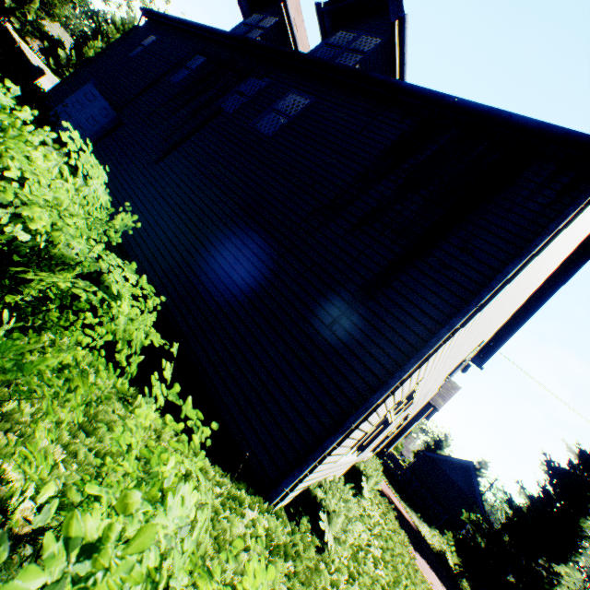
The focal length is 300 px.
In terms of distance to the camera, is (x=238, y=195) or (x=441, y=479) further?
(x=441, y=479)

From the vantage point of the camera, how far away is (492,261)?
4.36m

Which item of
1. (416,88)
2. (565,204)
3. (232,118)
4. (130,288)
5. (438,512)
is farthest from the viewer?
(438,512)

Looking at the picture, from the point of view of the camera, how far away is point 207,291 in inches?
226

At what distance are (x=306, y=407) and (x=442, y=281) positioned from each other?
2754 mm

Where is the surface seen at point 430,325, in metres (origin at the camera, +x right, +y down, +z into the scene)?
(1.94, 0.44, 4.22)

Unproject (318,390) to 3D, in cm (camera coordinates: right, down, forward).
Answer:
(34, 139, 429)

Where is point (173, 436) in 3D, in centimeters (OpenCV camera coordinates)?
(-124, 145, 302)

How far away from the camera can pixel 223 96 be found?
905cm

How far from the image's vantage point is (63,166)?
6.71 feet

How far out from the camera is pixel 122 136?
32.5ft

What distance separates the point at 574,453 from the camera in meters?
19.8

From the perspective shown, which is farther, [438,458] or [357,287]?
[438,458]

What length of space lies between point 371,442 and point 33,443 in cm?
715

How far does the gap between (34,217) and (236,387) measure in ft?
13.0

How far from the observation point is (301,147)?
269 inches

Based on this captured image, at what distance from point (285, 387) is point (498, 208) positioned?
14.4 feet

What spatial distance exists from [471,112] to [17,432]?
7285mm

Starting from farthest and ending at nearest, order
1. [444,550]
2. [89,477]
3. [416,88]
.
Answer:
[444,550] → [416,88] → [89,477]

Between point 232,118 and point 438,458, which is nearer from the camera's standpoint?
point 232,118

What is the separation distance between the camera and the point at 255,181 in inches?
268

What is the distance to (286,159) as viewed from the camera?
6.83 metres

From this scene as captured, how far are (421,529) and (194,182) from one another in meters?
26.0
